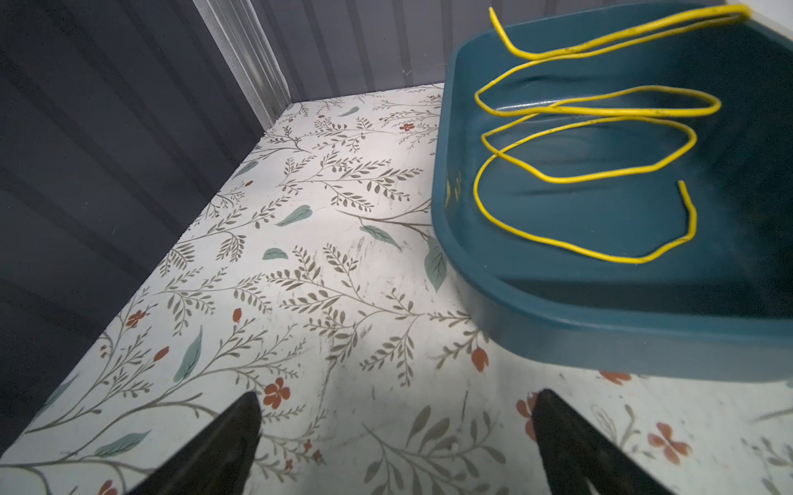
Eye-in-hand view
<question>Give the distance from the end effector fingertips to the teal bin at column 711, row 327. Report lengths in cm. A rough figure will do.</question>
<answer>9 cm.</answer>
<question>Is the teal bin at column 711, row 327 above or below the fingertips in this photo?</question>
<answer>Above.</answer>
